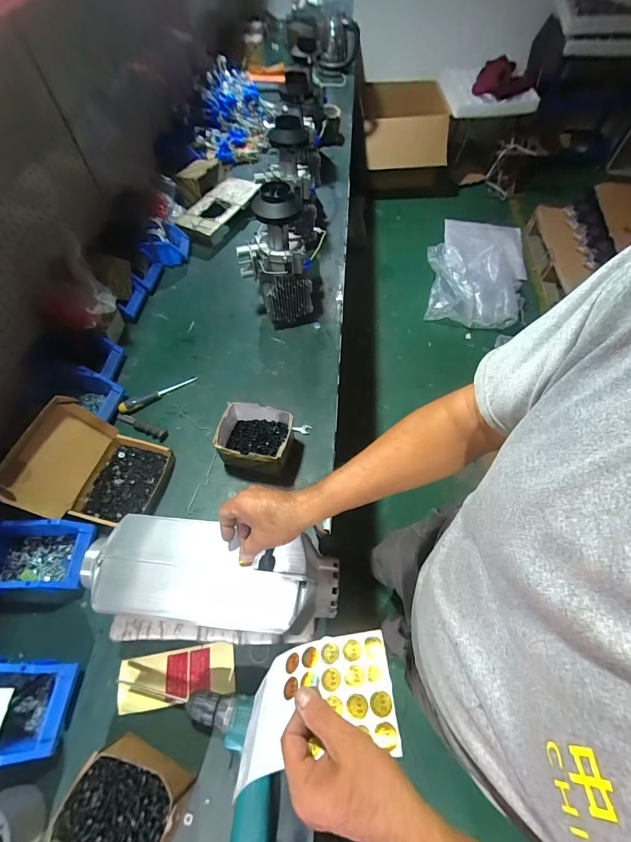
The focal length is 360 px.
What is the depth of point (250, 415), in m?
0.720
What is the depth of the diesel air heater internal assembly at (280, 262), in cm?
88.5
